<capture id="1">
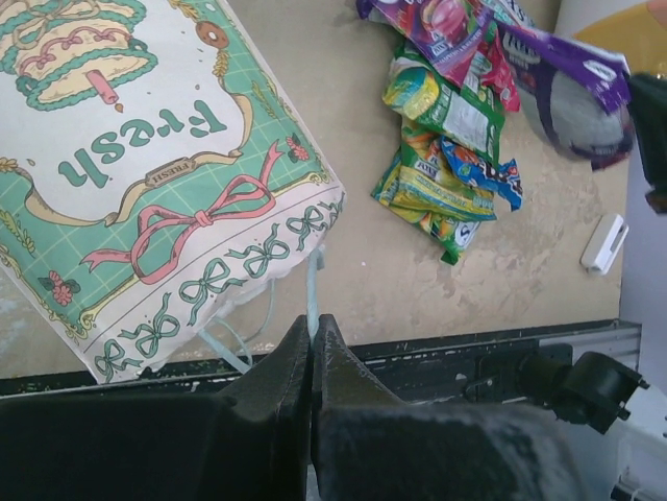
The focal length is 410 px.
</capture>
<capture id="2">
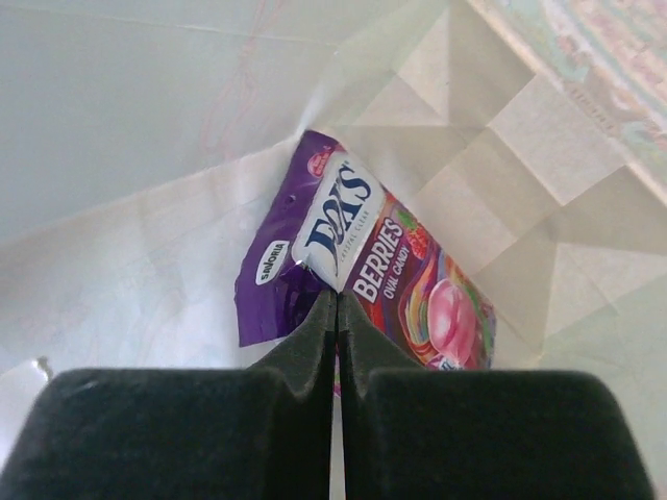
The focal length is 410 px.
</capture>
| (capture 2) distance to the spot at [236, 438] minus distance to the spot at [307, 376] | -1.7 in. |
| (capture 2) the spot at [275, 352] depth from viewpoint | 3.5 in. |
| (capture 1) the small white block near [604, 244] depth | 25.3 in. |
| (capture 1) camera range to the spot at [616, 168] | 27.1 in. |
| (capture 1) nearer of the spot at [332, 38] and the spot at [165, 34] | The spot at [165, 34]. |
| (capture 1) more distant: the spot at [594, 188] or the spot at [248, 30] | The spot at [594, 188]. |
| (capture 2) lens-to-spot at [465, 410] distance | 1.3 in. |
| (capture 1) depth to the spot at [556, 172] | 24.4 in. |
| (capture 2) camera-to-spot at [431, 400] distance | 1.3 in. |
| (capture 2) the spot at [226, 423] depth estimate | 1.3 in. |
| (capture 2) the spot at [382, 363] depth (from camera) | 3.2 in. |
